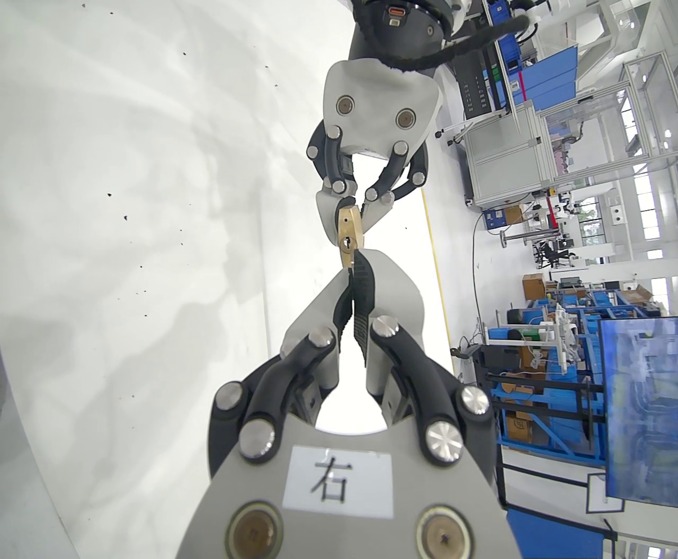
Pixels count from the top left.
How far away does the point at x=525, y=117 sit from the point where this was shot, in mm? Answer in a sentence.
Seen from the camera, the point at x=525, y=117 lies at a depth of 2599 millimeters.

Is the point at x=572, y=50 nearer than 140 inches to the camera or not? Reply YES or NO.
NO.

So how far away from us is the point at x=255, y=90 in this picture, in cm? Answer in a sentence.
Seen from the camera, the point at x=255, y=90 lies at a depth of 27.9 centimeters.

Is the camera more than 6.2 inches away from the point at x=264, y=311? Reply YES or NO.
YES.

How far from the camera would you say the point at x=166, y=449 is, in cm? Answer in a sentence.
The distance from the camera to the point at x=166, y=449 is 18.4 centimeters.

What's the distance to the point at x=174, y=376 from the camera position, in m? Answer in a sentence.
The camera sees the point at x=174, y=376 at a depth of 0.197 meters.

